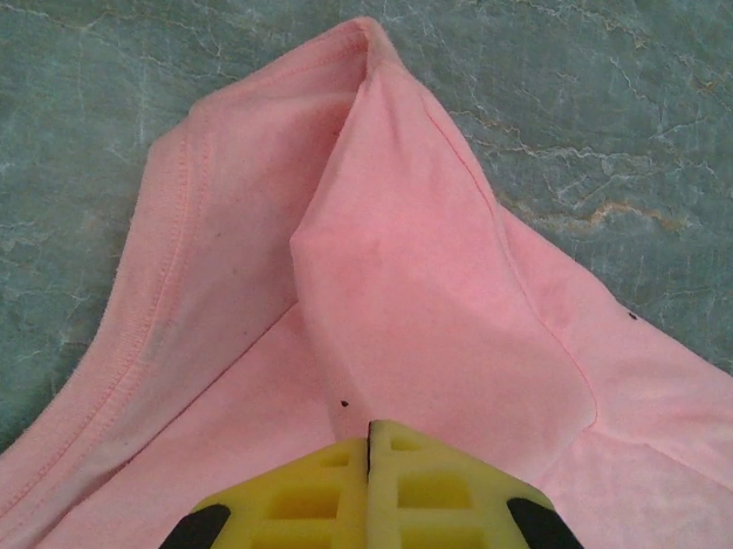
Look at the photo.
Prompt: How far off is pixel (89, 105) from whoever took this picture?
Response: ~15.3 centimetres.

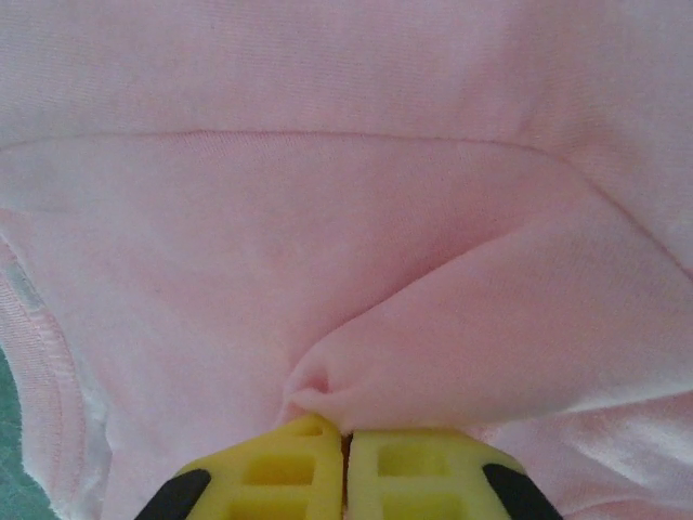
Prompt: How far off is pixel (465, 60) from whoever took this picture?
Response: ~8.0 centimetres.

